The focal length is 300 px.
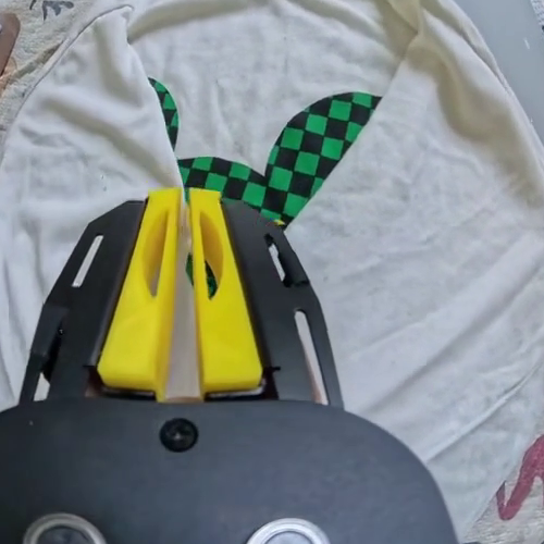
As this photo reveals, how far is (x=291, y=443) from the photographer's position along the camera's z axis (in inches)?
2.13

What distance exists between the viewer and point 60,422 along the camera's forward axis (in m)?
0.045

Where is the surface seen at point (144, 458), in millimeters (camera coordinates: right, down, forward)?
(-19, 33, 46)

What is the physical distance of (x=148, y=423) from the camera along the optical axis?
5.0cm

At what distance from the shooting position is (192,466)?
0.048 m

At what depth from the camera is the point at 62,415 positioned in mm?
46

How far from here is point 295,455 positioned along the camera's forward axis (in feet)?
0.174

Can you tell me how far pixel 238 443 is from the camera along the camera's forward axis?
0.171ft

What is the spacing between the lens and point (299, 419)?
58mm

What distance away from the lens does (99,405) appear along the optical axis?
49mm
